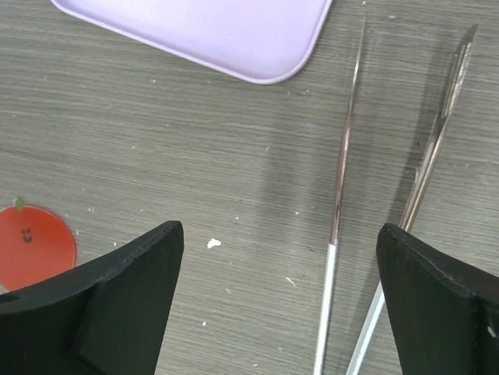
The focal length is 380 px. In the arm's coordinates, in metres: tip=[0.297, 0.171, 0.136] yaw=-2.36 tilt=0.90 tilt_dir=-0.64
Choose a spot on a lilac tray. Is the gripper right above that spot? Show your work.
Lilac tray: pixel (236, 19)
Spot straight below the gripper: (311, 211)
Error right in the picture ≈ -0.052 m
Error up in the picture ≈ 0.138 m
Picture right, in the arm's axes = (cos(yaw), sin(yaw)) = (cos(-2.36), sin(-2.36)) = (-0.710, -0.704)
Picture up, in the arm's axes = (-sin(yaw), cos(yaw)) = (0.704, -0.710)
Move = error right × picture right + error up × picture up = -0.052 × (-0.710, -0.704) + 0.138 × (0.704, -0.710) = (0.134, -0.061) m
New position = tip + move = (0.297, 0.171) + (0.134, -0.061) = (0.431, 0.110) m
Distance to move = √(0.134² + (-0.061)²) = 0.147 m
Lined up (within 0.02 m)? 0.147 ≥ 0.02, so no
